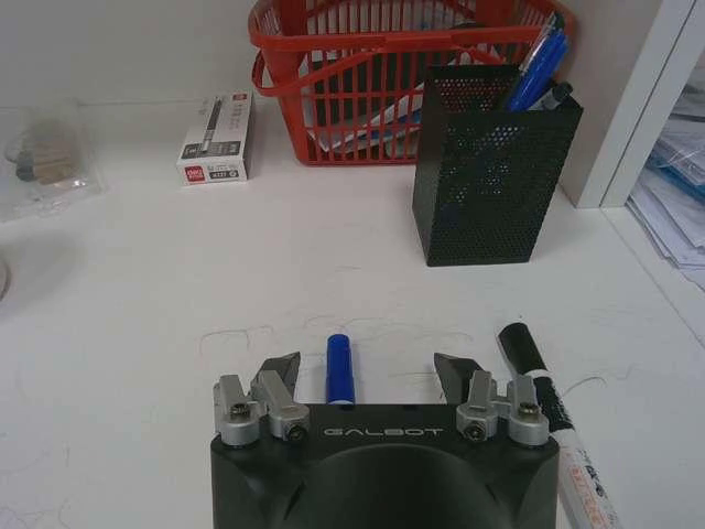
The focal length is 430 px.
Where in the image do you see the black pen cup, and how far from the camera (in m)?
(496, 165), 0.245 m

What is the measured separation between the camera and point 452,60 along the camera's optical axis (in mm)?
320

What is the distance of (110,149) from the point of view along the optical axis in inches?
16.99

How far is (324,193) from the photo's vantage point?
36.5 cm

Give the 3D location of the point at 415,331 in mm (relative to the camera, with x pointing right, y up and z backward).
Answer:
(41, -38, -258)

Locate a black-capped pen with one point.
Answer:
[539,380]

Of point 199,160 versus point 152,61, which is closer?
point 199,160

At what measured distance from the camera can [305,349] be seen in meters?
0.25

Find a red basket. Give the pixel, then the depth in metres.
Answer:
(396, 65), 0.315 metres

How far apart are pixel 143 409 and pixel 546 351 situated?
0.734 feet

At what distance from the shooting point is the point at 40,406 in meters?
0.23

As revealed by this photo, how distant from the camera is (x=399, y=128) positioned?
363mm

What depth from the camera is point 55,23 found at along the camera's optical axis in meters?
0.45

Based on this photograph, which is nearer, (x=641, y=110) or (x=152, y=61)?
(x=641, y=110)

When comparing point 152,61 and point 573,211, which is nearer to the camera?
point 573,211

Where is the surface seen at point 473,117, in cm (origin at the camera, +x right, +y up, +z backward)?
(6.6, 7.9, -22.5)

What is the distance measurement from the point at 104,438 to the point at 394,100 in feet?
0.98

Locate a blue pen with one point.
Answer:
(339,369)

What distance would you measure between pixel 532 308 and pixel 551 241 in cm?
7.0

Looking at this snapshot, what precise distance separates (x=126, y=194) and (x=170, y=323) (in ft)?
0.54

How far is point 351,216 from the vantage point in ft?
1.12
